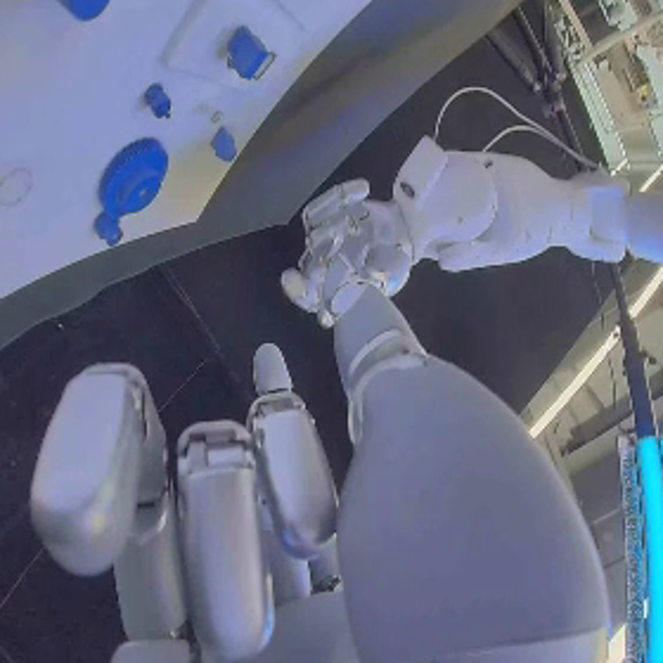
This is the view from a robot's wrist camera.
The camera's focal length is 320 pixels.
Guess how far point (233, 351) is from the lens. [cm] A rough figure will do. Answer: 109
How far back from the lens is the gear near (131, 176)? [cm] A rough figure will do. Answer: 22
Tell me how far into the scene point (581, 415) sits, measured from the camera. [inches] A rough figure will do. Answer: 95
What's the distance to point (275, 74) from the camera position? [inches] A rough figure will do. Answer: 11
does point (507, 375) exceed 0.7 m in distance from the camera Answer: Yes.
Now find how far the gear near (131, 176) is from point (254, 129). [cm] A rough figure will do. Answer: 17
